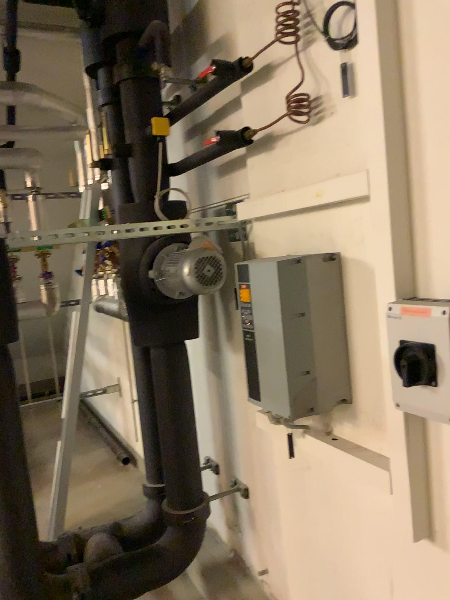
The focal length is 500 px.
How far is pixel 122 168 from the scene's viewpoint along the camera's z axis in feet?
6.91

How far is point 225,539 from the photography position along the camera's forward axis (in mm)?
2400

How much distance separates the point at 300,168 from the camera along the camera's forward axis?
1452 millimetres

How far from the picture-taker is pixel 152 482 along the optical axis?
7.26 ft

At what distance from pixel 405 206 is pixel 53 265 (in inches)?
155

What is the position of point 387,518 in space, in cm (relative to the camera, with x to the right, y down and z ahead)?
(42, 59, 130)

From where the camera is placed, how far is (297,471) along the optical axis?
1662 mm

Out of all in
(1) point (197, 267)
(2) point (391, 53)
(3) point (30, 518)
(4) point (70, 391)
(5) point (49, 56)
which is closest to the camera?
(2) point (391, 53)

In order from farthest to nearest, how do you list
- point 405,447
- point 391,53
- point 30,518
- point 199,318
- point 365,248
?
point 199,318 > point 30,518 > point 365,248 > point 405,447 > point 391,53

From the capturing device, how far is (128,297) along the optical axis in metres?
1.86

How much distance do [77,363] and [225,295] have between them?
1.76 metres

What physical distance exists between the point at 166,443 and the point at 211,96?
134 cm

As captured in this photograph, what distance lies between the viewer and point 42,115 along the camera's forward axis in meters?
2.92

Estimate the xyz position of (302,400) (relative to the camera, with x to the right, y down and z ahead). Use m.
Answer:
(0.20, 0.28, 1.29)

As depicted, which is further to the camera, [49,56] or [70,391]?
[70,391]

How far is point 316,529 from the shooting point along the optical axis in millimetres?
1609

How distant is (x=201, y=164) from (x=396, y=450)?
117 cm

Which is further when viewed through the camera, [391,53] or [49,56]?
[49,56]

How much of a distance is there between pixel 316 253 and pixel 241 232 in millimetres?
543

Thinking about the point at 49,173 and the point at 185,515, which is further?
the point at 49,173

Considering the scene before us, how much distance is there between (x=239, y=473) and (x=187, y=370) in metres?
0.51

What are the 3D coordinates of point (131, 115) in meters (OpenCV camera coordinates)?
(-0.36, -0.69, 1.92)

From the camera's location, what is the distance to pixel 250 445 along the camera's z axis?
2.07 meters
